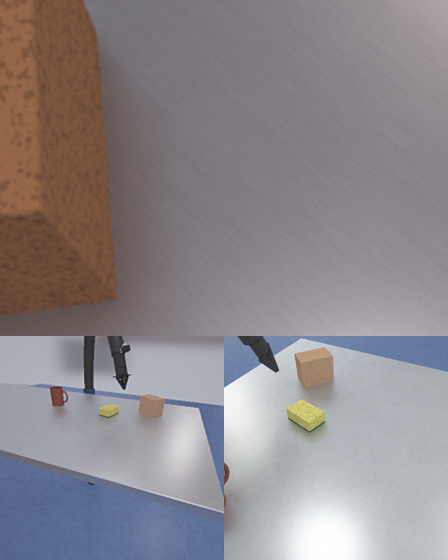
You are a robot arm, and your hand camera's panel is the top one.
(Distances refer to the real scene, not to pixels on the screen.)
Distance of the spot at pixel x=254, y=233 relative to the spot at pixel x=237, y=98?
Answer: 0.052 m or so.
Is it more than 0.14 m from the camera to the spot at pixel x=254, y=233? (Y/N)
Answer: Y
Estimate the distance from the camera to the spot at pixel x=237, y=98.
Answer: Roughly 0.308 m.
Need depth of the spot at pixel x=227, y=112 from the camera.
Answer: Around 0.307 m.
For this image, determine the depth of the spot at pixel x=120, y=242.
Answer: Roughly 0.291 m.
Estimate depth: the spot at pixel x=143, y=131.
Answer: It's 0.307 m away.
